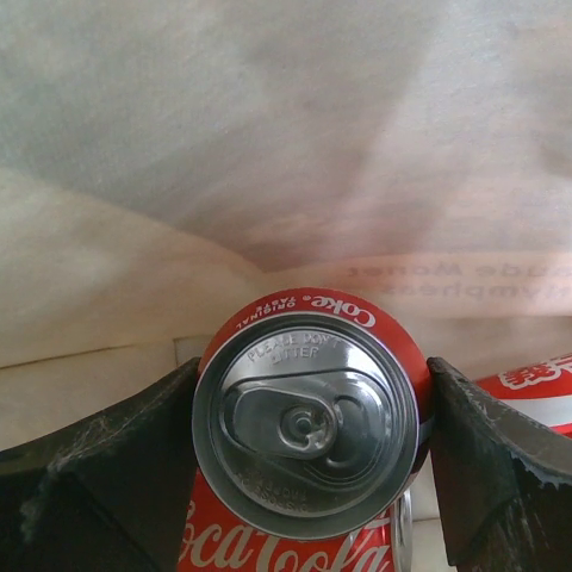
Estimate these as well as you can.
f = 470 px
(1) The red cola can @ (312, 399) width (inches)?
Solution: 2.3in
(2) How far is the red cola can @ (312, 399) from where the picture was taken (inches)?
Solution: 4.3in
